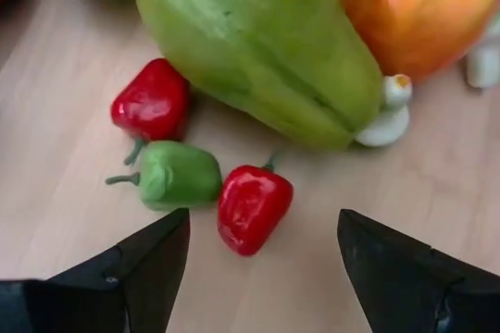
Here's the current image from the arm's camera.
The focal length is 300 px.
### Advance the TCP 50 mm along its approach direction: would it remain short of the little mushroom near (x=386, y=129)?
No

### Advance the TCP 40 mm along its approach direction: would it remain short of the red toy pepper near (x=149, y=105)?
No

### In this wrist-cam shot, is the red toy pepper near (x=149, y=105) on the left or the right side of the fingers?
Left

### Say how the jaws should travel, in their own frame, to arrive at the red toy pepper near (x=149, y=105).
Left by 47 mm; up by 38 mm; forward by 25 mm

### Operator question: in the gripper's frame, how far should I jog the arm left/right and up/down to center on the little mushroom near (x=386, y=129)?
Right by 53 mm; up by 27 mm

